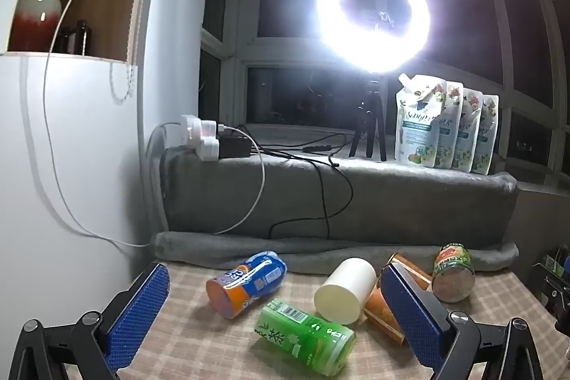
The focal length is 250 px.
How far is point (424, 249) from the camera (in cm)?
43.0
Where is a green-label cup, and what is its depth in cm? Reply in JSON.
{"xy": [454, 273], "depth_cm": 32.5}
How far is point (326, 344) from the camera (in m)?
0.23
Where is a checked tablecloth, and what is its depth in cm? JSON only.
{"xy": [207, 365], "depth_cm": 24.5}
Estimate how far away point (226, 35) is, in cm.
99.2
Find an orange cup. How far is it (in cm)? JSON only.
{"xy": [382, 314], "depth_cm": 29.1}
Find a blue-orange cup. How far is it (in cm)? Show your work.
Pixel: (246, 283)
Opposite edges: (238, 266), (256, 299)
Span in the image = sqrt((256 - 238)**2 + (299 - 266)**2) = 38 px
Real span ~ 5.5 cm
Depth = focal length * real span / span in the image = 250 * 5.5 / 38 = 36.2 cm
